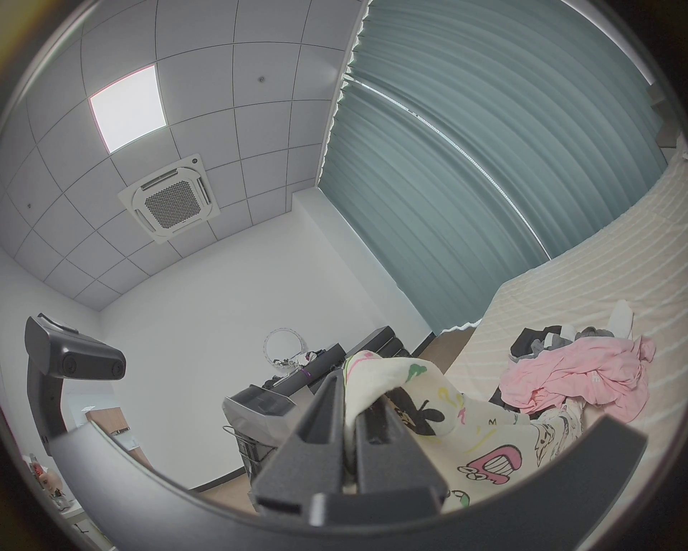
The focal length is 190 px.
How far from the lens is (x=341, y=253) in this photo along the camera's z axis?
8.082 ft

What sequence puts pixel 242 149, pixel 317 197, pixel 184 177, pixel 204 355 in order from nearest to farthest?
pixel 184 177, pixel 242 149, pixel 204 355, pixel 317 197

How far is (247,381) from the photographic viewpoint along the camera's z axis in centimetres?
187.0

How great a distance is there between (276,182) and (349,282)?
1736 millimetres

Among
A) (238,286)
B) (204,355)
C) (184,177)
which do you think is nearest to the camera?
(184,177)

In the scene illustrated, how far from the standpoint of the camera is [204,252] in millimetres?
2354

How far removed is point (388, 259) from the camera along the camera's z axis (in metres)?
2.38

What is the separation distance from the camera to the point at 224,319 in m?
2.08

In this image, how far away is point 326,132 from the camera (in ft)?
6.74

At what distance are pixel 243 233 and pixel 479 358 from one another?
3.11 meters

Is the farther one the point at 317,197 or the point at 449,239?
the point at 317,197

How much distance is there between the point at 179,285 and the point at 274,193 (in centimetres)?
190.7

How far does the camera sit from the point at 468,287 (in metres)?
1.60

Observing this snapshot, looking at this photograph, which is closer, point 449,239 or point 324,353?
point 449,239

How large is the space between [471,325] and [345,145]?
8.358 feet

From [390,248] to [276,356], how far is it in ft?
6.32

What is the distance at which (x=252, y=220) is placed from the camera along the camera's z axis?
8.691 ft

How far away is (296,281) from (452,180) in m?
2.17

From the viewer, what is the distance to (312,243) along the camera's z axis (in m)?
2.86

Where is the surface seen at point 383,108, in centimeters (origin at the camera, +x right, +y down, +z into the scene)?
(37.6, -157.8, 136.9)

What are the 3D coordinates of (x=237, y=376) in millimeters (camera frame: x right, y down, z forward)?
(-1269, 1202, 1863)

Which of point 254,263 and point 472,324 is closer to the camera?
point 472,324

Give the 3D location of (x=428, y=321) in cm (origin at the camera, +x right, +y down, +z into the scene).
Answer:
(112.5, 61.5, 230.4)
